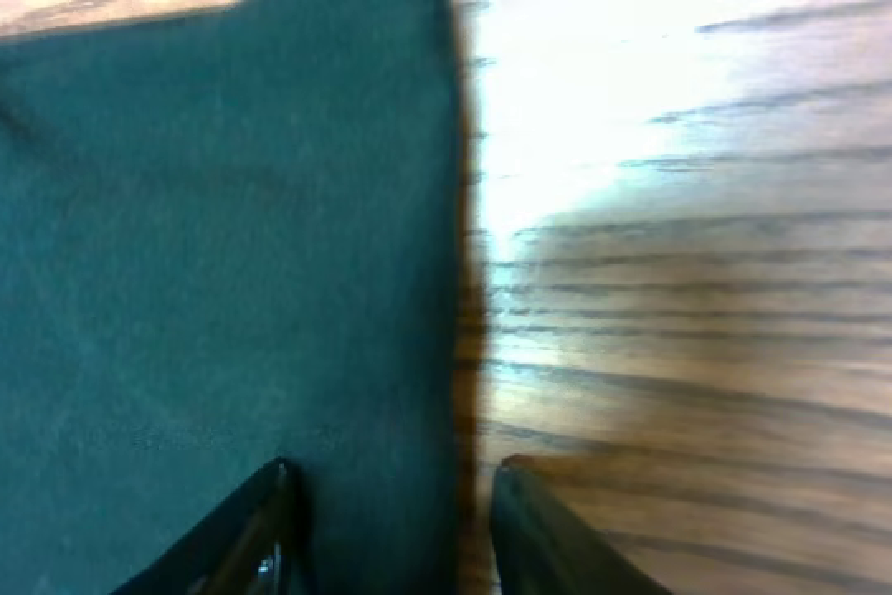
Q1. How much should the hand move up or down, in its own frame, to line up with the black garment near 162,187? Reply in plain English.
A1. The up/down offset of the black garment near 162,187 from the tool axis, in the tool frame, is 45 millimeters up.

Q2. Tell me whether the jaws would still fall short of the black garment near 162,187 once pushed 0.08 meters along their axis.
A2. No

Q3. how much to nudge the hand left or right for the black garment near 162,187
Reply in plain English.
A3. Compared with the fingertips, the black garment near 162,187 sits off to the side by 49 millimeters to the left.

